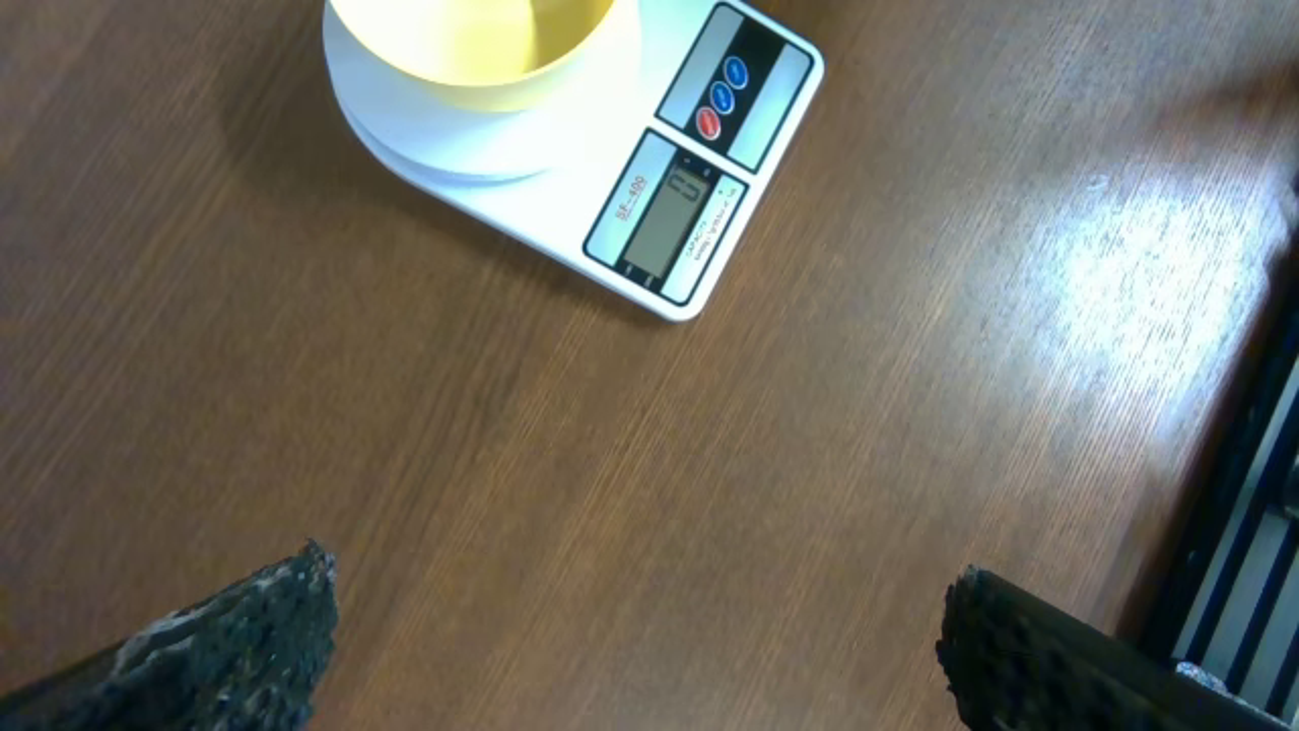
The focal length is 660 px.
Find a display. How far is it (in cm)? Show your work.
Location: (678, 202)
Endpoints: (641, 270), (693, 173)
Size in the image = √((693 − 641)² + (270 − 173)²) = 110 px
Physical size ≈ 5.2 cm
Distance from the camera = focal length × physical size ÷ size in the image = 660 × 5.2 ÷ 110 = 31.2 cm
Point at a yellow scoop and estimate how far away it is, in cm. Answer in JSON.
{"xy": [494, 49], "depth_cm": 29.0}
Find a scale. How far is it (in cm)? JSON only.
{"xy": [620, 173], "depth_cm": 30.5}
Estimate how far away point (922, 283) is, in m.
0.326
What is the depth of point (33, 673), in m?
0.298
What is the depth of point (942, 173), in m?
0.332
